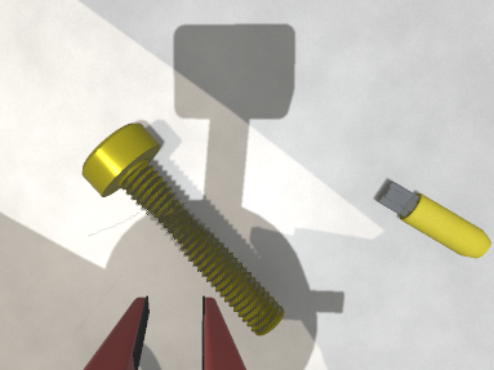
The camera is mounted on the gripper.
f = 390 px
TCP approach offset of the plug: 7 cm
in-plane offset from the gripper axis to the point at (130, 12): left: 3 cm; up: 8 cm
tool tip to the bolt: 6 cm
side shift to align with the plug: right: 12 cm
